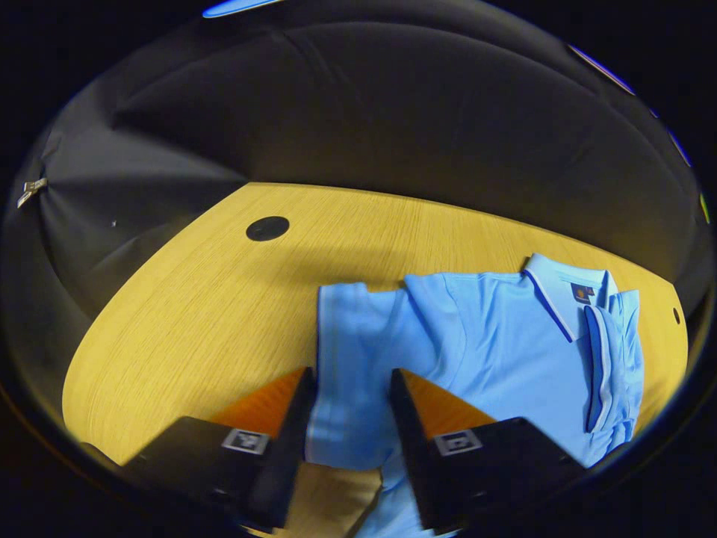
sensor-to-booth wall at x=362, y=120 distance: 8 inches
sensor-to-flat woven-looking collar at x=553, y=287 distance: 8 inches
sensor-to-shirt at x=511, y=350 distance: 6 inches
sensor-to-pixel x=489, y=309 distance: 7 inches
